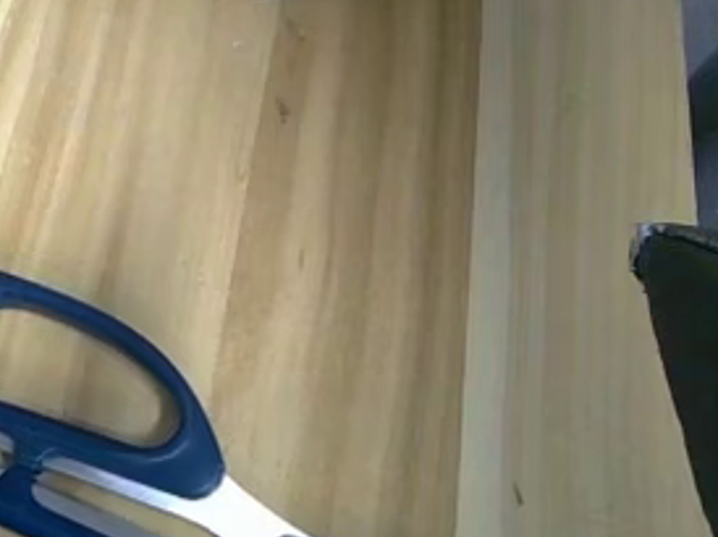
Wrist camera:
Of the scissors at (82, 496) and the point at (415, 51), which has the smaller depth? the scissors at (82, 496)
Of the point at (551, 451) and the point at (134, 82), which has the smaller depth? the point at (551, 451)
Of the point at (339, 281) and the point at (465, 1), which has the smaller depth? the point at (339, 281)
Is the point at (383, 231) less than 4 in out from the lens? no
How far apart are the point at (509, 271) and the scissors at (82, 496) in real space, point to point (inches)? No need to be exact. roughly 4 in
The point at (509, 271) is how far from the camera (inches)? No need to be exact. roughly 10 in
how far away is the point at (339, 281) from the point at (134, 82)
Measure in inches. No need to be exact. roughly 3 in
